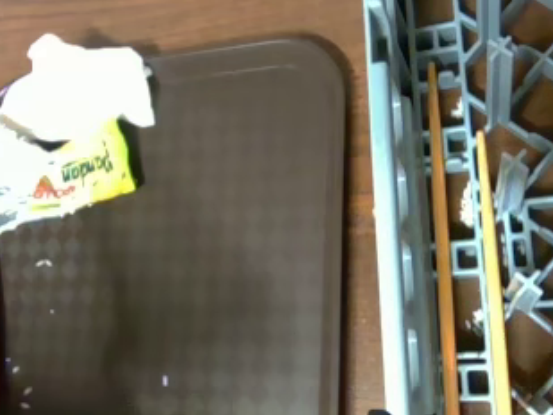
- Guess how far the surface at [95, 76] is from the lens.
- 42.2 centimeters.
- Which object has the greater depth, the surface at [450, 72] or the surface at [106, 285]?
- The surface at [106, 285].
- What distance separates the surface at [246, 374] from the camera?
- 35.3 centimeters.
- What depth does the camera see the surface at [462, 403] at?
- 29.9 centimeters.
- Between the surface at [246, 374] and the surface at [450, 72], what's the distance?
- 21.7 centimeters.
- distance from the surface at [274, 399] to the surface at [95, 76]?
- 25.7 centimeters.
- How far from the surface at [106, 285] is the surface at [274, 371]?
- 13.7 centimeters.
